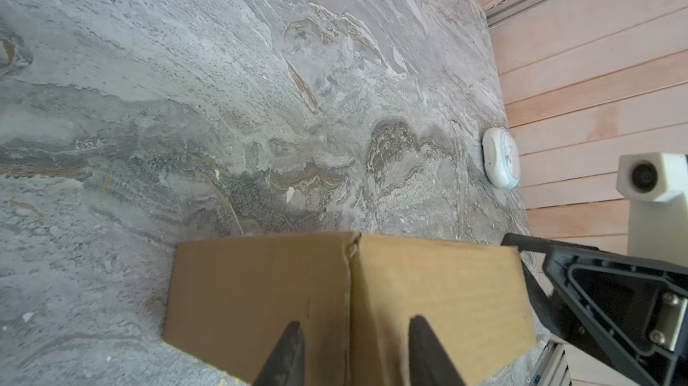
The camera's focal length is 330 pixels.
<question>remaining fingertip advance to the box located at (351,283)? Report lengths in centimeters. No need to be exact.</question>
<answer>The forward distance from the fingertips along the tool axis to the box located at (351,283) is 1 cm.</answer>
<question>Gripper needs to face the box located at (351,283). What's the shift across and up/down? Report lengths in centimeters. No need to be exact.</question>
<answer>The end effector points straight at the box located at (351,283) after shifting 0 cm to the left and 1 cm up.</answer>
